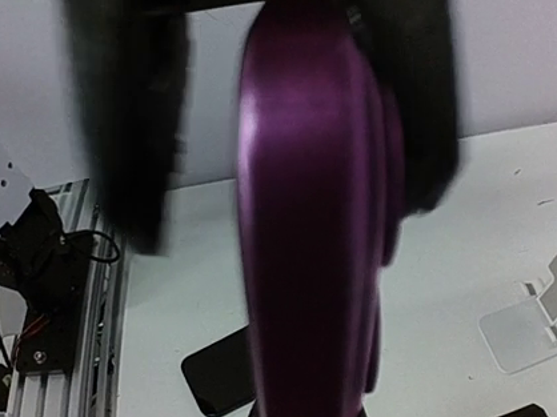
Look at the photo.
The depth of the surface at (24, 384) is 414 mm.
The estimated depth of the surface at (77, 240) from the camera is 546 mm.
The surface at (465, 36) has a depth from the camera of 541 mm.
